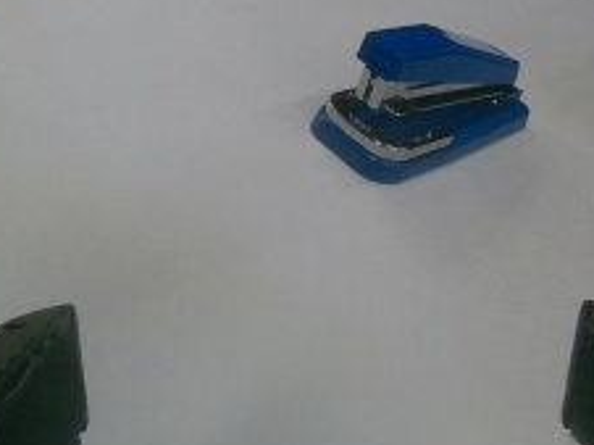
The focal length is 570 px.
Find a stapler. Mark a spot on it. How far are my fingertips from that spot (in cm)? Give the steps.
Where the fingertips would meet: at (316, 333), depth ≈ 11.4 cm
Stapler: at (432, 104), depth ≈ 27.8 cm
Forward = object depth − fingertip depth = 27.8 − 11.4 = 16.4 cm
Right of the fingertips ≈ 7.1 cm
Down from the fingertips ≈ -10.1 cm
Straight-line distance = √(forward² + right² + down²) = √(16.4² + 7.1² + (-10.1)²) = 20.5 cm
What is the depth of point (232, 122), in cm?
27.9
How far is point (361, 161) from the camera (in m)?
0.267
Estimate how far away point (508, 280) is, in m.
0.241
